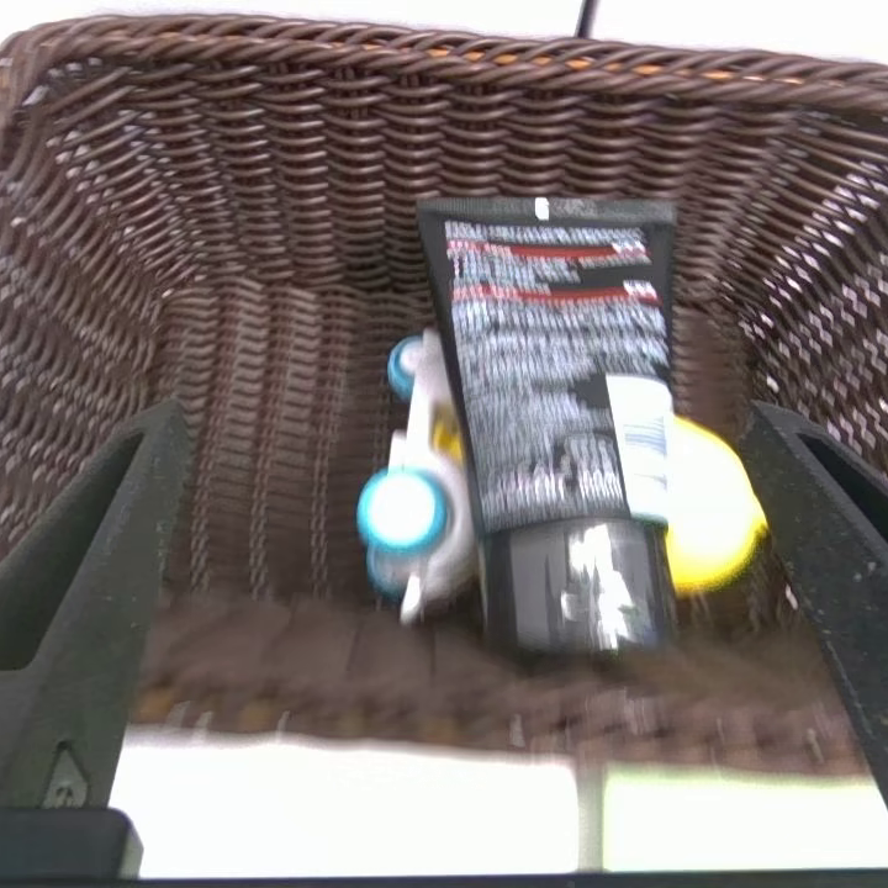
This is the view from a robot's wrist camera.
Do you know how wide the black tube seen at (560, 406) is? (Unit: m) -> 0.06 meters.
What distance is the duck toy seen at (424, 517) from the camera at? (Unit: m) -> 0.22 meters.
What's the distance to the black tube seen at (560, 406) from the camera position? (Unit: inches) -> 8 inches.
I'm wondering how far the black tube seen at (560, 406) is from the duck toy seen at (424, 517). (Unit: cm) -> 5 centimeters.
